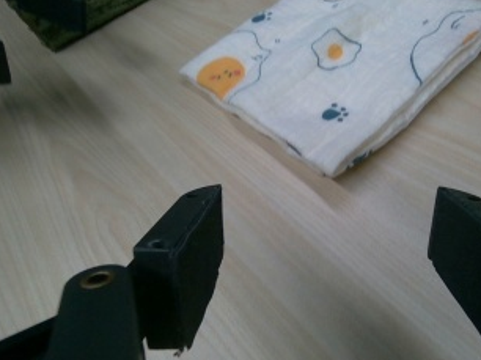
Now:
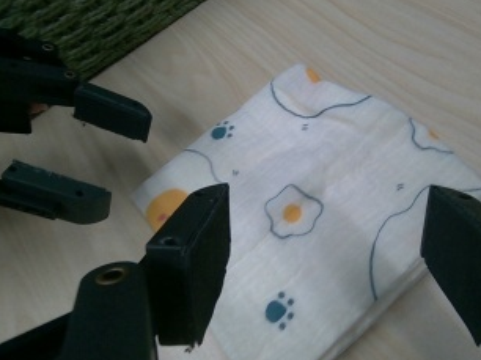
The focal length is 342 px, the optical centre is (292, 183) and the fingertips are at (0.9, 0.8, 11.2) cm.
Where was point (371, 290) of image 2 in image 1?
[416, 77]
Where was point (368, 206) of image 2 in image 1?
[400, 38]
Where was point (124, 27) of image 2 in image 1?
out of view
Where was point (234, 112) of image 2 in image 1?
[270, 8]
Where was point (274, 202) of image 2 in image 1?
[319, 42]
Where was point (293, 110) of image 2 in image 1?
out of view
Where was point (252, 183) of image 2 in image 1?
[295, 42]
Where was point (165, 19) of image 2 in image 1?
out of view
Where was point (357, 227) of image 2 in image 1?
[394, 50]
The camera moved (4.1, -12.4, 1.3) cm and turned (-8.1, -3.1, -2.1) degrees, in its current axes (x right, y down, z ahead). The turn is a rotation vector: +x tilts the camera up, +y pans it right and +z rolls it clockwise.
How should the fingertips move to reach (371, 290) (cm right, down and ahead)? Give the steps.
In image 1: (416, 77)
Lens distortion: small
Without the rotation = (416, 77) rotated by (8.1, 3.1, 2.1) degrees = (450, 24)
Parallax in y = 24 − 290 = -266 px
Pixels from centre = 24 − 183 = -159 px
Depth = (focal length × move down − pixels from centre × move ahead) ÷ parallax = (342 × (-12.4) − (-159) × 1.3) ÷ (-266) = (-4240.8 − (-206.7)) ÷ (-266) = -4034.1 ÷ (-266) = 15.2 cm
Right of the camera = (x − centre x) × depth ÷ focal length = (371 − 292) × 15.2 ÷ 342 = 3.5 cm
Down from the camera = (y − centre y) × depth ÷ focal length = (290 − 183) × 15.2 ÷ 342 = 4.8 cm
From the fingertips = (right, down, depth) − fingertips = (3.5, 4.8, 15.2) − (0.9, 0.8, 11.2) = (2.6, 4.0, 4.0) cm
Between the fingers? no
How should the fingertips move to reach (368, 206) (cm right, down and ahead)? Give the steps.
In image 1: (400, 38)
Lens distortion: small
Without the rotation = (400, 38) rotated by (8.1, 3.1, 2.1) degrees = (437, -22)
Parallax in y = -22 − 206 = -228 px
Pixels from centre = -22 − 183 = -205 px
Depth = (focal length × move down − pixels from centre × move ahead) ÷ parallax = (342 × (-12.4) − (-205) × 1.3) ÷ (-228) = (-4240.8 − (-266.5)) ÷ (-228) = -3974.3 ÷ (-228) = 17.4 cm
Right of the camera = (x − centre x) × depth ÷ focal length = (368 − 292) × 17.4 ÷ 342 = 3.9 cm
Down from the camera = (y − centre y) × depth ÷ focal length = (206 − 183) × 17.4 ÷ 342 = 1.2 cm
From the fingertips = (right, down, depth) − fingertips = (3.9, 1.2, 17.4) − (0.9, 0.8, 11.2) = (3.0, 0.4, 6.2) cm
Between the fingers? no
